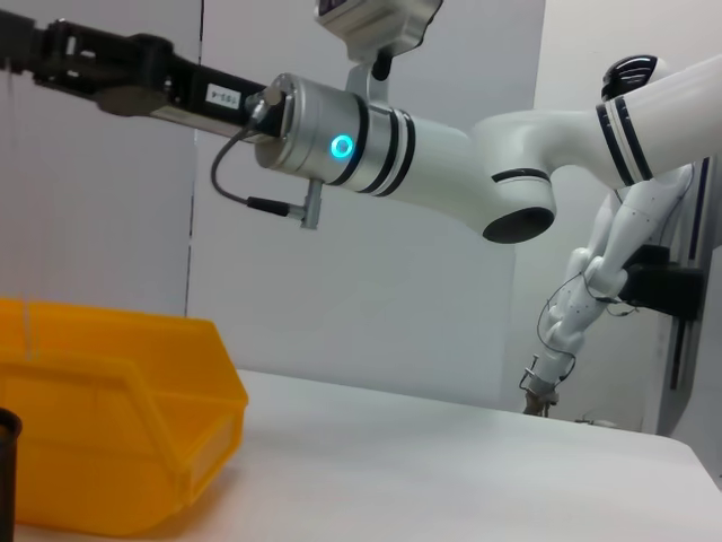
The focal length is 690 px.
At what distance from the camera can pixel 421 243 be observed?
2.678 feet

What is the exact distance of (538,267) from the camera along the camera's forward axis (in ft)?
8.223

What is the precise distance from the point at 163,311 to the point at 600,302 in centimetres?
147.7

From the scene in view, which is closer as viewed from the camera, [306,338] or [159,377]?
[159,377]

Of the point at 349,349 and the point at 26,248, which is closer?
the point at 26,248

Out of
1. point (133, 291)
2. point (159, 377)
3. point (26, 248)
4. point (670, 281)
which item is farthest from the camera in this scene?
point (670, 281)

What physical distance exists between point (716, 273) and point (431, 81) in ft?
4.838

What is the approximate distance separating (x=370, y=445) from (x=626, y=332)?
6.782 feet

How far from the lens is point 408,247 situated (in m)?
0.819

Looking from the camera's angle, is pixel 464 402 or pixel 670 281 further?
pixel 670 281

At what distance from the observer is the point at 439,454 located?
639 millimetres

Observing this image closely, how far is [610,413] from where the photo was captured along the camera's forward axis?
98.89 inches

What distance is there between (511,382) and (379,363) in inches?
72.11

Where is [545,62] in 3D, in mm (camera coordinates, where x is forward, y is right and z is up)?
(2419, 670, 738)

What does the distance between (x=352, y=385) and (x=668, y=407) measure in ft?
4.985

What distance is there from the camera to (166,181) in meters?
0.806

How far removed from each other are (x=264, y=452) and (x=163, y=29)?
0.471 m

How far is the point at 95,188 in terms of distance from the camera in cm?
70.4

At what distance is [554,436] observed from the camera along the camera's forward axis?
2.358ft

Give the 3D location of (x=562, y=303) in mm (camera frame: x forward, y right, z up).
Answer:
(2146, 649, -92)

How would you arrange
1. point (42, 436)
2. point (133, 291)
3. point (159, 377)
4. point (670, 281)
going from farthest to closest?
point (670, 281), point (133, 291), point (159, 377), point (42, 436)

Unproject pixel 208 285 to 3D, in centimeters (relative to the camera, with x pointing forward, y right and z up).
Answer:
(87.0, -18.4, -1.4)

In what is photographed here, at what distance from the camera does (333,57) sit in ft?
2.655
